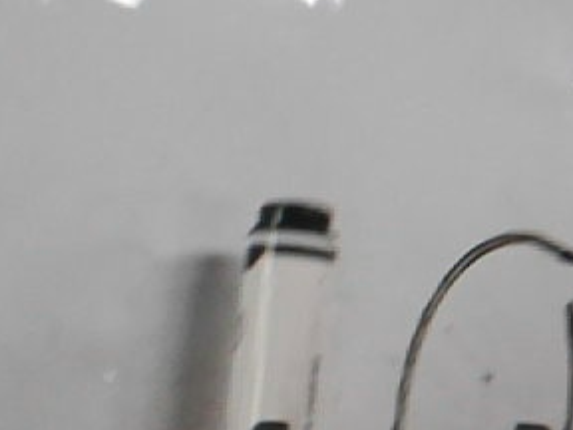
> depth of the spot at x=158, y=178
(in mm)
Maybe 174 mm.
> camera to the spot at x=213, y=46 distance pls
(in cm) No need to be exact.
It's 18 cm away.
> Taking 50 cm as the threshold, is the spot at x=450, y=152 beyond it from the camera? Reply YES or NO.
NO
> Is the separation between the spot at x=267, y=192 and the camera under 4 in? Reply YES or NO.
NO
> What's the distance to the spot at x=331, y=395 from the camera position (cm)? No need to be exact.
The camera is 19 cm from the spot at x=331, y=395.
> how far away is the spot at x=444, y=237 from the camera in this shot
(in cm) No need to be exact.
About 21 cm.
